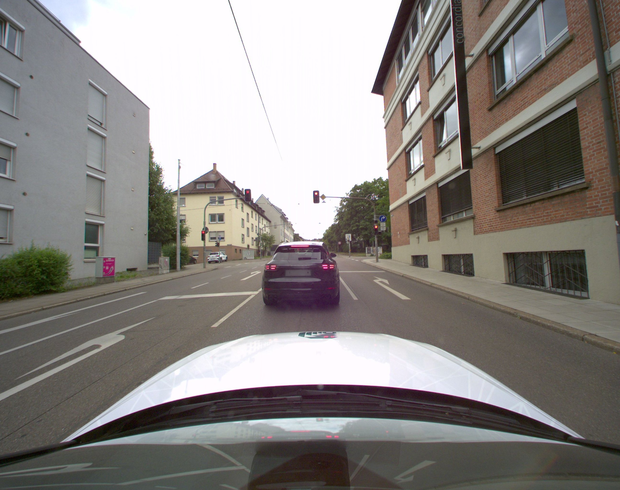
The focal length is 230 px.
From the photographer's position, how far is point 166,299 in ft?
24.1

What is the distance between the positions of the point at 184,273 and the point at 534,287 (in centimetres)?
1770

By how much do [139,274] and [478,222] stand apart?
62.6 feet

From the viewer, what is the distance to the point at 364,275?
465 inches

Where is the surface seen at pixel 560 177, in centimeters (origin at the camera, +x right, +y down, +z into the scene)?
(659, -174, 621)

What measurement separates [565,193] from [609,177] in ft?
3.36

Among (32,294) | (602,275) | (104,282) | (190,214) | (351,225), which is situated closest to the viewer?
(602,275)

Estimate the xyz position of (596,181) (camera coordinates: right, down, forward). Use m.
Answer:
(6.44, -1.39, 5.30)

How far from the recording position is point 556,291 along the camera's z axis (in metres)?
6.29

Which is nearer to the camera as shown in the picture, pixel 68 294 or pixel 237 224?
pixel 68 294

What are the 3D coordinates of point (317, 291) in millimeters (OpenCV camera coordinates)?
(76, 1081, 5333)

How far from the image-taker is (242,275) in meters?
13.3

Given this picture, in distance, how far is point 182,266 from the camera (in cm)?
1853

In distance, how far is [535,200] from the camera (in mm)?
6744

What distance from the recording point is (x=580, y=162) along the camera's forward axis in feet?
18.3

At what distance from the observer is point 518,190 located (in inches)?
294

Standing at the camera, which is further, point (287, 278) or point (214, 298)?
point (214, 298)

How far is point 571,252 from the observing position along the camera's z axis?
5821 millimetres

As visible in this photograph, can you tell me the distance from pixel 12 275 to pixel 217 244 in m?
23.2

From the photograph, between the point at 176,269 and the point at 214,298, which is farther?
the point at 176,269

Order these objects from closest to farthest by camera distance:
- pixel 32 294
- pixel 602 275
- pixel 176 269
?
pixel 602 275
pixel 32 294
pixel 176 269

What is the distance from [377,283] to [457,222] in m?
4.90

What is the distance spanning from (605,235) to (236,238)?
130 feet
